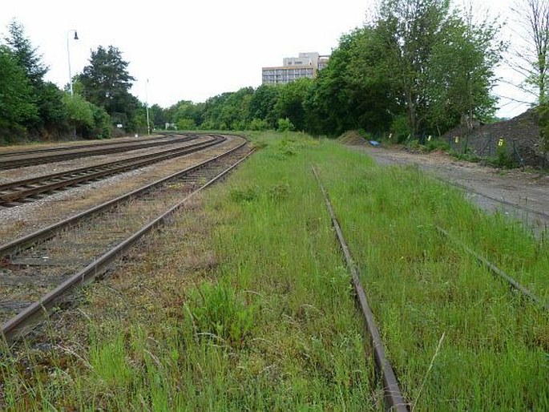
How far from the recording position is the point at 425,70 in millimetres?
40000

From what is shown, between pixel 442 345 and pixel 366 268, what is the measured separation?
1.98m

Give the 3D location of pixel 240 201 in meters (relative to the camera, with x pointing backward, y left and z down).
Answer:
(-10.50, 0.78, -0.10)

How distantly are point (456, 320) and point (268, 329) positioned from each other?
5.27 ft

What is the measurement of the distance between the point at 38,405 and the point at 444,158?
85.9ft

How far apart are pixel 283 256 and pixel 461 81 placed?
92.9ft

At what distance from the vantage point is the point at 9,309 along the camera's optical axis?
4688 millimetres

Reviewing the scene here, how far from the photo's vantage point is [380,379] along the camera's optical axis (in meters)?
3.09

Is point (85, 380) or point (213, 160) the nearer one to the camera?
point (85, 380)

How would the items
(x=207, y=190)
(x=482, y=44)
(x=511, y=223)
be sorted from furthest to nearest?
(x=482, y=44) > (x=207, y=190) > (x=511, y=223)

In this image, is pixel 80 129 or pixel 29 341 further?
pixel 80 129

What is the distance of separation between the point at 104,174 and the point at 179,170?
3498 mm

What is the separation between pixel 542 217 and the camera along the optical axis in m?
9.12

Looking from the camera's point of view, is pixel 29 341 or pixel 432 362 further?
pixel 29 341

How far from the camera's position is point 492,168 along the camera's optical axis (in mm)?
19641

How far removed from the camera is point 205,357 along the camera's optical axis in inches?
135

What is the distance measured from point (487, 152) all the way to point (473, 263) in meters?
20.8

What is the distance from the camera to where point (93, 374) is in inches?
128

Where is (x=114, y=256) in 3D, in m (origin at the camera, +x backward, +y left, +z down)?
(-6.34, 2.18, 0.68)

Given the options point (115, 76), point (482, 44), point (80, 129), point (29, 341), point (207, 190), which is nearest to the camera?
point (29, 341)

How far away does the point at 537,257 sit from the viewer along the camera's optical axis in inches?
222

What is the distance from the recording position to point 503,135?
2423 cm

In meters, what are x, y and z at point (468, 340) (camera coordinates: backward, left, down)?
(-3.63, -1.51, 1.05)
